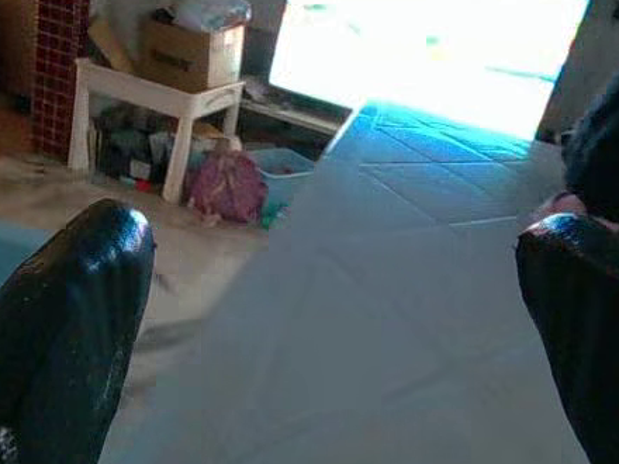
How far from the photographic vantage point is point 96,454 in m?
0.081

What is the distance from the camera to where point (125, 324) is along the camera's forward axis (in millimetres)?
89

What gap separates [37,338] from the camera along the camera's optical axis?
0.064 meters

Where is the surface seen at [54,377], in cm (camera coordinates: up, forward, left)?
(-1.7, 6.5, 2.9)

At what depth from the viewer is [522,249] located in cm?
10.4

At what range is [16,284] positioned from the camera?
72mm

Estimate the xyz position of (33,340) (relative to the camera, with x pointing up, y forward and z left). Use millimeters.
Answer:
(-12, 63, 31)

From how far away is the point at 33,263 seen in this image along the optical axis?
76 millimetres

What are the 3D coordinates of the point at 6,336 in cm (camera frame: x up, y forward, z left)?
(-1.2, 6.3, 3.4)

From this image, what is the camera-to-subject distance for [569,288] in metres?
0.086

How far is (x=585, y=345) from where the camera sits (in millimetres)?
83

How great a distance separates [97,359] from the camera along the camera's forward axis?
7.8 cm
